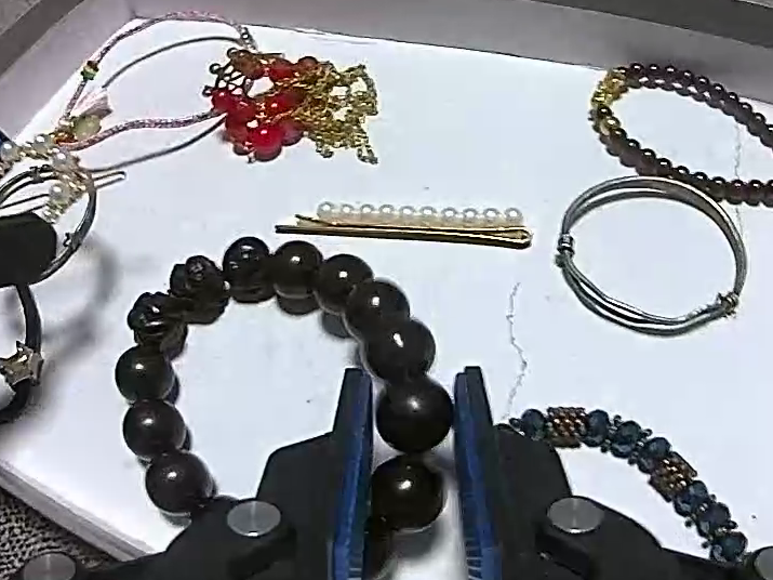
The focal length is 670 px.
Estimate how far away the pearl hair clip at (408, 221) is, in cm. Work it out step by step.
Actual span: about 6.4 cm
Opposite edges: (296, 215), (528, 229)
Span in pixels = sqrt((528 - 296)^2 + (229 - 215)^2) = 232 px
Depth = focal length * actual span / span in pixels = 670 * 6.4 / 232 = 18.5 cm
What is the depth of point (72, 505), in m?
0.135
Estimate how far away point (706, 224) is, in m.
0.167
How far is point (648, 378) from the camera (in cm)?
14.3
